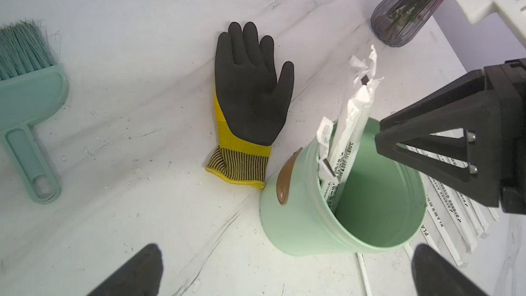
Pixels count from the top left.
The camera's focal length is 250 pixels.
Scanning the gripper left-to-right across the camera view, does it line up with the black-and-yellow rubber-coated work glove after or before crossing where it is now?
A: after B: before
B
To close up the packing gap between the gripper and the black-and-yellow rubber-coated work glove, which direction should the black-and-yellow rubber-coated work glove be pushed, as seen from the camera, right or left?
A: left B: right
B
